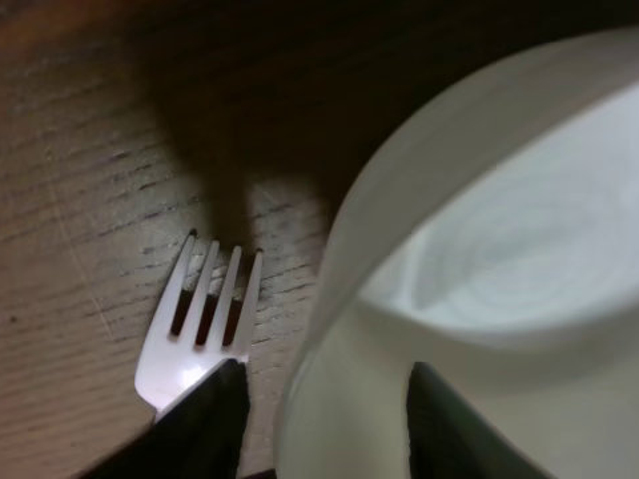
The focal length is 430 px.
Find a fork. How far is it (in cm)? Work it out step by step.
Position in the image: (180, 361)
Edges: (153, 318), (248, 347)
Apparent span = sqrt((248 - 153)^2 + (347 - 318)^2) = 99 px
True span: about 2.3 cm
Distance = focal length * true span / apparent span = 430 * 2.3 / 99 = 10.0 cm
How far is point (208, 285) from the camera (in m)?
0.100
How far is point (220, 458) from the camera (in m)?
0.078
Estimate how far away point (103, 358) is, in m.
0.114
